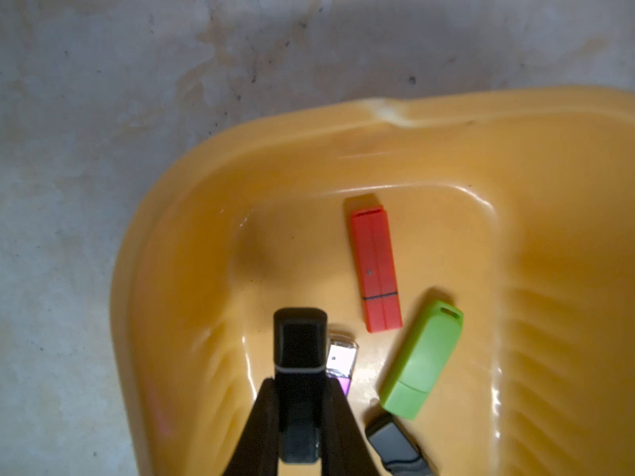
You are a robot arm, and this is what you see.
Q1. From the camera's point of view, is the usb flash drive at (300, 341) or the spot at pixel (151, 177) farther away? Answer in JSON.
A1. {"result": "spot at pixel (151, 177)"}

